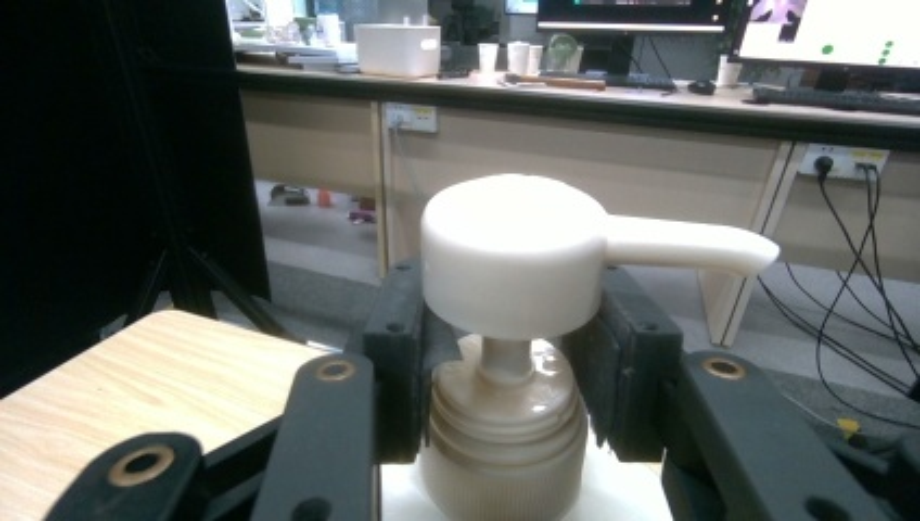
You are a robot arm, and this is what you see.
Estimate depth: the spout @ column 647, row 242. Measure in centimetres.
7.8 cm, roughly.
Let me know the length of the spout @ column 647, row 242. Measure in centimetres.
I'd say 2.8 cm.
